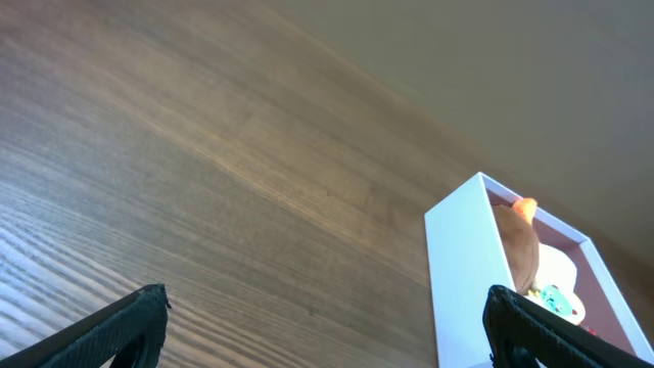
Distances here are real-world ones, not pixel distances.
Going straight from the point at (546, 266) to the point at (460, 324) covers 5.4 in.
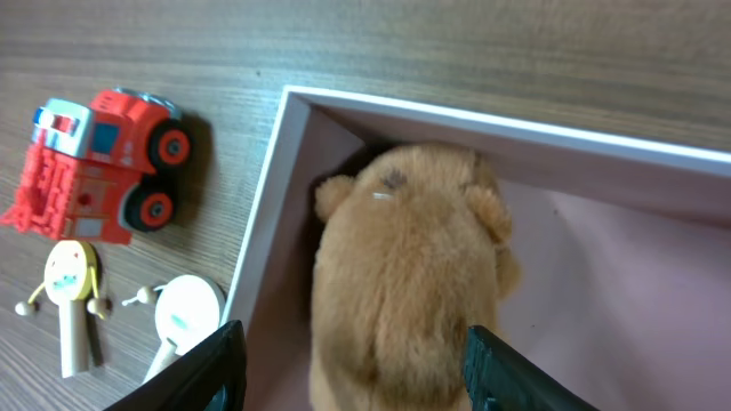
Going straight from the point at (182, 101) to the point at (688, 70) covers 11.4 in.
